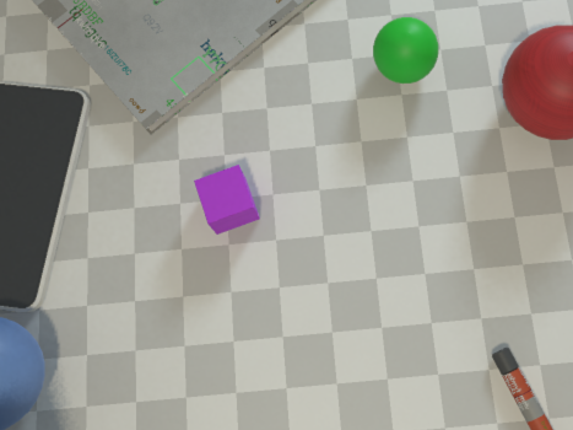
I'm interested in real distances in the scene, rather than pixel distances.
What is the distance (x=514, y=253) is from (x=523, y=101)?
0.311 ft

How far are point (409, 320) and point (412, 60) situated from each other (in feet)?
0.528

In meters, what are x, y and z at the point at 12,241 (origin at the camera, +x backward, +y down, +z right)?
(-0.454, 0.017, -0.175)

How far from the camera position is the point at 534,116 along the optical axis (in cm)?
40.5

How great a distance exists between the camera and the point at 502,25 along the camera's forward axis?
1.537 ft

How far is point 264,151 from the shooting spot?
1.515 feet

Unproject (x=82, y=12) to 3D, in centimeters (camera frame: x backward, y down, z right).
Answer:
(-48.7, -14.1, -14.2)

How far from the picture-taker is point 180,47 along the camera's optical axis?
0.473 m

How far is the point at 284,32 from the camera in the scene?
0.483m

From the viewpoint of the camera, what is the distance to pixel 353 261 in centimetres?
43.8

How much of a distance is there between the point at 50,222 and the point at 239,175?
129 millimetres

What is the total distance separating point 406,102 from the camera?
0.461 meters

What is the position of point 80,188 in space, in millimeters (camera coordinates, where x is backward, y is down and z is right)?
(-467, -18, -136)

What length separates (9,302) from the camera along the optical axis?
17.47 inches

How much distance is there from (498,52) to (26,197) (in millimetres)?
329

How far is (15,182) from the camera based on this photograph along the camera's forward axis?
1.522ft
